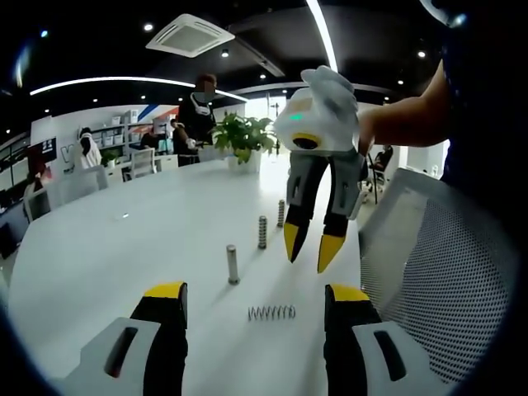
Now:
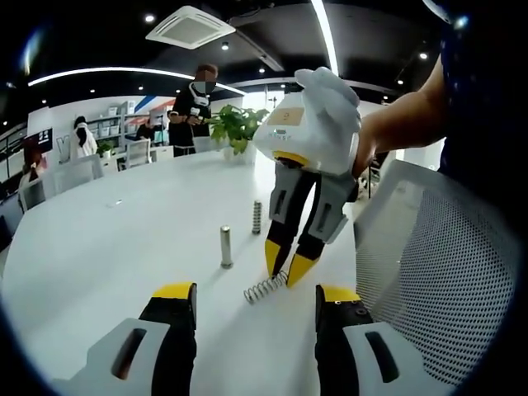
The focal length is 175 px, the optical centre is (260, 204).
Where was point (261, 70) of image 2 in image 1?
[262, 76]
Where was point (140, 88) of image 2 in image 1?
[143, 97]
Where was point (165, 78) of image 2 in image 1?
[167, 87]
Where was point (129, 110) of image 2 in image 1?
[133, 119]
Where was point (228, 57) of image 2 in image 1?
[229, 64]
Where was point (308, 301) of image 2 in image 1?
[313, 314]
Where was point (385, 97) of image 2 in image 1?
[386, 98]
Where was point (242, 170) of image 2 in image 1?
[247, 179]
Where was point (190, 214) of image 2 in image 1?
[197, 228]
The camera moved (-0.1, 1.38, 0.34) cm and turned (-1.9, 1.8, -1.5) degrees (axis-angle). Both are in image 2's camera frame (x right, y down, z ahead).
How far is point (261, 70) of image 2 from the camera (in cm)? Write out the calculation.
Same point in image 1: (262, 76)
Lens distortion: too large to triangulate
Depth by eye ~ 421.6 cm
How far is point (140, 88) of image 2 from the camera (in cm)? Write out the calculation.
Same point in image 1: (143, 97)
Lens distortion: too large to triangulate
Depth by eye ~ 338.6 cm
